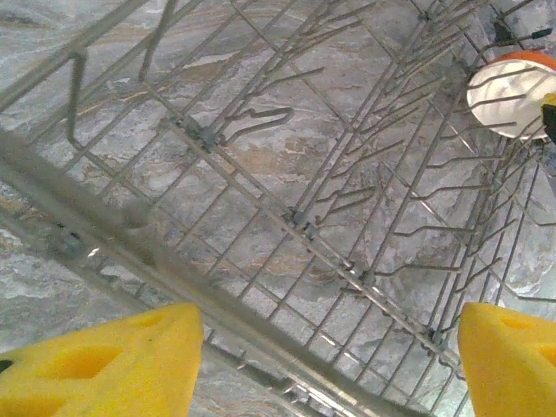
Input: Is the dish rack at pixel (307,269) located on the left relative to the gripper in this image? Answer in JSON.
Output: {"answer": true}
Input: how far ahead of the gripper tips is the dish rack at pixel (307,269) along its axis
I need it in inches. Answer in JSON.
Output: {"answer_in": 8.6}
